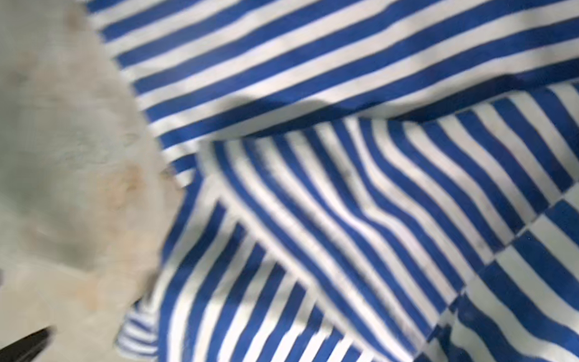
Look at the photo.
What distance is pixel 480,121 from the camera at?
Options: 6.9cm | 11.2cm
11.2cm
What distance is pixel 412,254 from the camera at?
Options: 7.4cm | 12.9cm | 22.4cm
12.9cm
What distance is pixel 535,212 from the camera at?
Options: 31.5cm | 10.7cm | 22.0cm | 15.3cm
10.7cm
